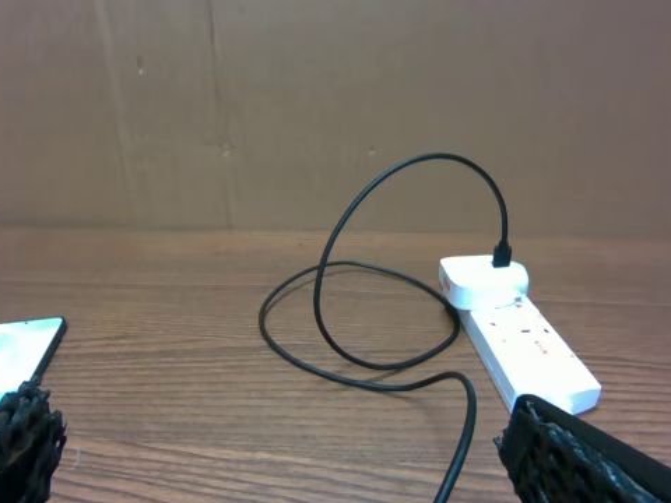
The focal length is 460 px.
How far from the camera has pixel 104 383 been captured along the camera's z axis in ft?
1.158

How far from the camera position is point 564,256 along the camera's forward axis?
0.566 meters

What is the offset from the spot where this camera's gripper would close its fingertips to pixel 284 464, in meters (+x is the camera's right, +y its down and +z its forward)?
(-0.024, 0.104, 0.198)

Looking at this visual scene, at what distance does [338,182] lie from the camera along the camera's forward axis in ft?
1.997

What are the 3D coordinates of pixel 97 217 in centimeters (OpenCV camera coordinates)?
(-36.0, -5.2, 65.0)

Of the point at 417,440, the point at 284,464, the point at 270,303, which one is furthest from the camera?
the point at 270,303

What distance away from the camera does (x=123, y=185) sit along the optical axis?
0.625 metres

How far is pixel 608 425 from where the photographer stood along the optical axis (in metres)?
0.333

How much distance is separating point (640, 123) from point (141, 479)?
2.062 ft

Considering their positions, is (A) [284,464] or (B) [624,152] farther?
(B) [624,152]

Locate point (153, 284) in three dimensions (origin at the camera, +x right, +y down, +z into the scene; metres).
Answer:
(-0.209, 0.037, 0.499)

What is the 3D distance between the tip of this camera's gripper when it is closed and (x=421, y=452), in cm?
24.3

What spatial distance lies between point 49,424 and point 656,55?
2.132ft

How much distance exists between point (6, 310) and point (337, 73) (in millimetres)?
459

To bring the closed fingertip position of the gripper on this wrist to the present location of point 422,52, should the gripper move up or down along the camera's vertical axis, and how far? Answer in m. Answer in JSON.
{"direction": "up", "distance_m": 0.265}

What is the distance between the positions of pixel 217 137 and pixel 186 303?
0.242 meters

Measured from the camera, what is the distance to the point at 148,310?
0.451 meters

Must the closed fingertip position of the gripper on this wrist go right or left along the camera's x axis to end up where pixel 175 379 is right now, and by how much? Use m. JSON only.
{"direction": "left", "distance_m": 0.122}

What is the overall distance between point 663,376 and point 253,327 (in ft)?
1.106

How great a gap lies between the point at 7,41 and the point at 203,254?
0.380 m

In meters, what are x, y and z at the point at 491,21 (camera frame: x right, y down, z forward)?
(0.171, -0.255, 0.518)

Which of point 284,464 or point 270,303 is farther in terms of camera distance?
point 270,303

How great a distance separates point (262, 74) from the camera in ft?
1.810

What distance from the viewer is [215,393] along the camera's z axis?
349mm

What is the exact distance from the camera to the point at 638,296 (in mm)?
486

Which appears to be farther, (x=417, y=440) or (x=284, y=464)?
(x=417, y=440)

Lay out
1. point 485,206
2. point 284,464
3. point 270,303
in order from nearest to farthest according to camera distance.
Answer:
point 284,464 → point 270,303 → point 485,206
